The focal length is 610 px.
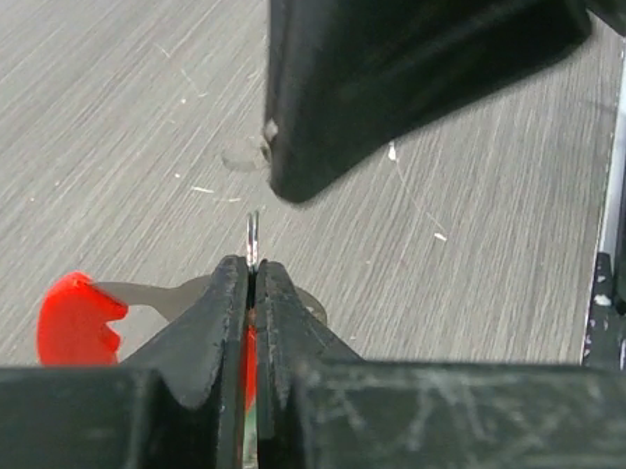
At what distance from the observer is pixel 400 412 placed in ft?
0.111

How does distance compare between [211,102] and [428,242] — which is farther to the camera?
[211,102]

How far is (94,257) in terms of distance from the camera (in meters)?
0.397

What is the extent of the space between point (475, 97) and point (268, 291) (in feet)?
0.218

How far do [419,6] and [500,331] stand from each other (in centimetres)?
28.7

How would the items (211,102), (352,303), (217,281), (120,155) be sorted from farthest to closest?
(211,102), (120,155), (352,303), (217,281)

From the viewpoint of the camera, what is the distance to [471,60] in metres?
0.133

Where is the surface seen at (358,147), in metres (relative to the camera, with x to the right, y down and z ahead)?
(0.011, -0.021, 0.148)

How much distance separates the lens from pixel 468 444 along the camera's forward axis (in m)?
0.033

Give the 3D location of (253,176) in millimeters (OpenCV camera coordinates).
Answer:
(-45, -43, 447)

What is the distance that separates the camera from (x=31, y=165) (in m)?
0.450

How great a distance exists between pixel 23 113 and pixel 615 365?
0.469 meters

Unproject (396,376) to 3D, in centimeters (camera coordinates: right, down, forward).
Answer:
(0.5, 0.8, 3.5)

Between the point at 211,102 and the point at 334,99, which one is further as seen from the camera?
the point at 211,102

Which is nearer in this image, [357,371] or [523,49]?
[357,371]

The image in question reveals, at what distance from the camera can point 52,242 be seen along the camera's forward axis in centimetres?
40.4

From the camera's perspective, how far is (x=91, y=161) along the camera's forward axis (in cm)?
45.4

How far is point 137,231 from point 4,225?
9.8 centimetres

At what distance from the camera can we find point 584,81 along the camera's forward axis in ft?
1.716

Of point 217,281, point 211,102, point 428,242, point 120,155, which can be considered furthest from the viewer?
point 211,102

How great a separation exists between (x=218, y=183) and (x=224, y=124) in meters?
0.066

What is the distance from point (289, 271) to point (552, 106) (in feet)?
0.878

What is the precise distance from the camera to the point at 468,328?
371 millimetres
